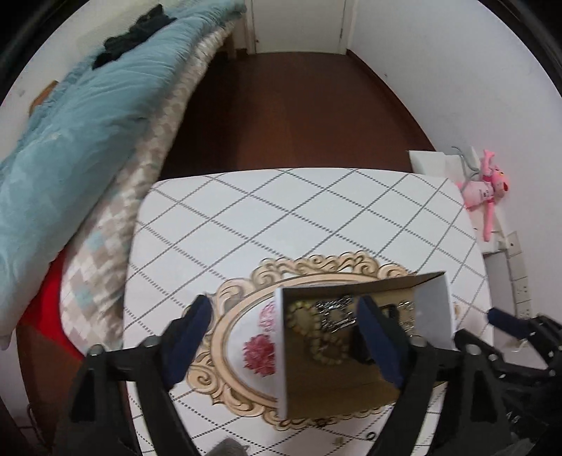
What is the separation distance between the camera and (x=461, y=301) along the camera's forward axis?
0.227m

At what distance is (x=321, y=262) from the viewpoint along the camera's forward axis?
10.00 inches

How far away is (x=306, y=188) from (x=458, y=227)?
0.266 metres

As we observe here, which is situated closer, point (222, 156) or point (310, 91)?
point (222, 156)

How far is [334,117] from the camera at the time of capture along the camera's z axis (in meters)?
1.001

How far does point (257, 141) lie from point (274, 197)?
75.0 centimetres

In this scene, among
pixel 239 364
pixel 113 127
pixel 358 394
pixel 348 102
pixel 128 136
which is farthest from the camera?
pixel 348 102

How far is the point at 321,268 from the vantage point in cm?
25.1

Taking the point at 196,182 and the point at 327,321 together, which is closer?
the point at 327,321

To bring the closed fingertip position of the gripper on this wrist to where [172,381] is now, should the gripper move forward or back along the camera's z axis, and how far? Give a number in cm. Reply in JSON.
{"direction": "back", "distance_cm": 7.1}

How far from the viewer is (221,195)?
0.289 meters

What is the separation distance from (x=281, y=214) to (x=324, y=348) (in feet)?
0.565

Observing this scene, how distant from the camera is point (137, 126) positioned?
0.959ft

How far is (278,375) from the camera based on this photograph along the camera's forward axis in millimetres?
146

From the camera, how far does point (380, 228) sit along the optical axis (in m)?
0.271

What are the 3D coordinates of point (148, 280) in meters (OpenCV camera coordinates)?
(-0.177, 0.055, 0.243)

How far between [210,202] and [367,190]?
0.225 metres

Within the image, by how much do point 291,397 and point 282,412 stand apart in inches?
2.38

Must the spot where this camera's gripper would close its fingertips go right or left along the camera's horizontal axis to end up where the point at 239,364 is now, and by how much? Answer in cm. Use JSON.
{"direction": "left", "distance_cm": 4.7}

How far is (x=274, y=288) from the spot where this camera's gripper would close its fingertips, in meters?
0.114

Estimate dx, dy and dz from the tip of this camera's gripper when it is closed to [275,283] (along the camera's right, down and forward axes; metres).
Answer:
(-0.008, 0.017, 0.114)

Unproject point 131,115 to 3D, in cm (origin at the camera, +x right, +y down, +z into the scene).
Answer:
(-26.4, -21.5, 26.2)

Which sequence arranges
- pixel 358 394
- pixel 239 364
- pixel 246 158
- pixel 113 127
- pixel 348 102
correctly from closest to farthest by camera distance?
pixel 358 394 → pixel 239 364 → pixel 113 127 → pixel 246 158 → pixel 348 102

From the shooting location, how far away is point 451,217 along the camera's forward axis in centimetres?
27.9

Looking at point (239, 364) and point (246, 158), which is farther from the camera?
point (246, 158)

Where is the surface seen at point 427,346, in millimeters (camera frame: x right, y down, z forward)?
(59, 44, 65)

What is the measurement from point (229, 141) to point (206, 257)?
83.8 cm
